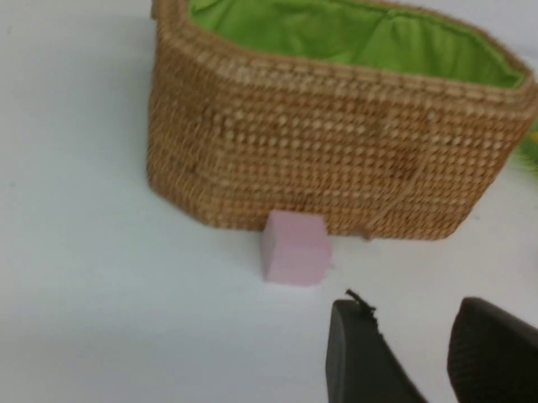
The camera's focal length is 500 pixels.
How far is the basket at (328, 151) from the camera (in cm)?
33.0
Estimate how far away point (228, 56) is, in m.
0.28
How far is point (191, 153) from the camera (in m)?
0.33
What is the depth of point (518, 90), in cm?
32.5
